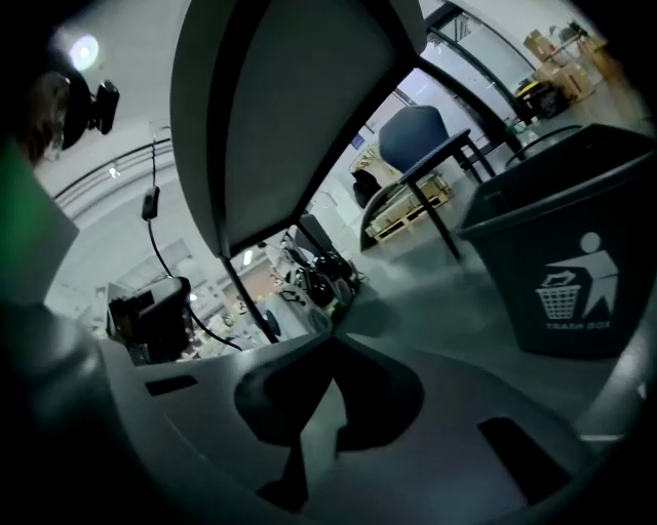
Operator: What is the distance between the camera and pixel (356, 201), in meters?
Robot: 3.090 m
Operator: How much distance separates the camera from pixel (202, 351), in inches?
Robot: 48.0 in
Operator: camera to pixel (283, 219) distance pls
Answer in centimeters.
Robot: 92.7 cm
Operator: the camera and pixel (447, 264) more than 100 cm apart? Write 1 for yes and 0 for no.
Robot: 0
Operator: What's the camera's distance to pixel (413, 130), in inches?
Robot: 27.2 in
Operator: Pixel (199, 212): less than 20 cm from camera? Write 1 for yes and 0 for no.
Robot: 0
